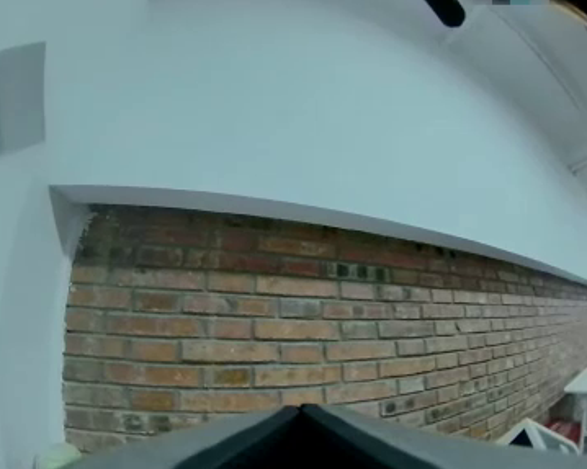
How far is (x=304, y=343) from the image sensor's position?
1.965ft

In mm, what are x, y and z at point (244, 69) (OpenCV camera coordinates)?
(-148, -508, 712)

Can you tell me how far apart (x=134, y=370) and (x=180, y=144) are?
0.532 meters

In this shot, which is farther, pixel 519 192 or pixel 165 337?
pixel 519 192

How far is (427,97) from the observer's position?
102.4 centimetres

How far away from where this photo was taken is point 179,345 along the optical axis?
0.514 meters

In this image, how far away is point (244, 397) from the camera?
50.2cm

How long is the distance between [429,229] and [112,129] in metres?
0.878

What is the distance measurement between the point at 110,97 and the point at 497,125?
6.353ft

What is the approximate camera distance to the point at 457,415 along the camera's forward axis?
63.0 centimetres

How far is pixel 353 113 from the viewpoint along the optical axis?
2.546ft

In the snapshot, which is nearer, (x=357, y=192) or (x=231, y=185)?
(x=231, y=185)

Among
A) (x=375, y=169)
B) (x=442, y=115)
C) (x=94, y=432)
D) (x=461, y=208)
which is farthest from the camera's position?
(x=442, y=115)

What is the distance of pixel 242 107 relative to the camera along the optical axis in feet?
2.116

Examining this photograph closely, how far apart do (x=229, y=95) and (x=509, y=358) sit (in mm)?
1492

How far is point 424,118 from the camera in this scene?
927mm

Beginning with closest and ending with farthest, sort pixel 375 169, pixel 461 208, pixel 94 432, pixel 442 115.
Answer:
pixel 94 432 → pixel 375 169 → pixel 461 208 → pixel 442 115

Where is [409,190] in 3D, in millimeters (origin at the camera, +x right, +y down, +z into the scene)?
(349, -144, 721)

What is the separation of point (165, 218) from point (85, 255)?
0.758 feet

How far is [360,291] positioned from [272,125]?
0.527 m

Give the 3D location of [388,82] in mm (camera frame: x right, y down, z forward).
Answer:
(378, -644, 947)

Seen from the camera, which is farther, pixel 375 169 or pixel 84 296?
pixel 375 169

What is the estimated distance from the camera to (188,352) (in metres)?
0.514
